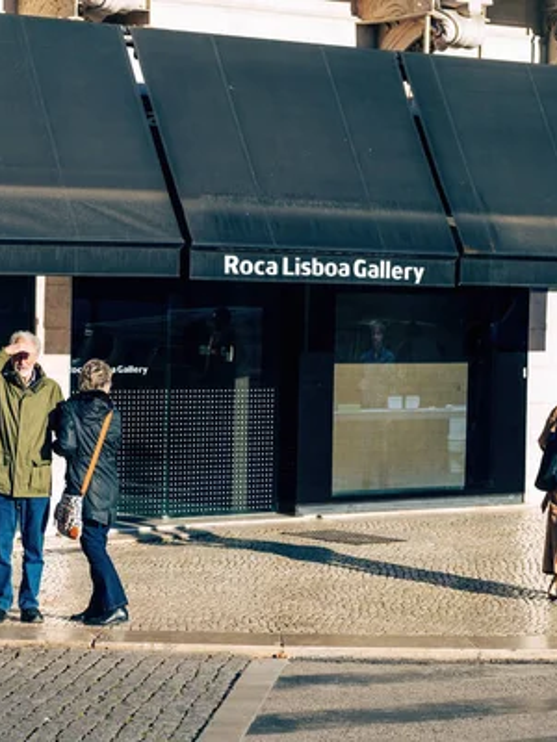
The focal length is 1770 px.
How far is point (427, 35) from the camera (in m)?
15.566
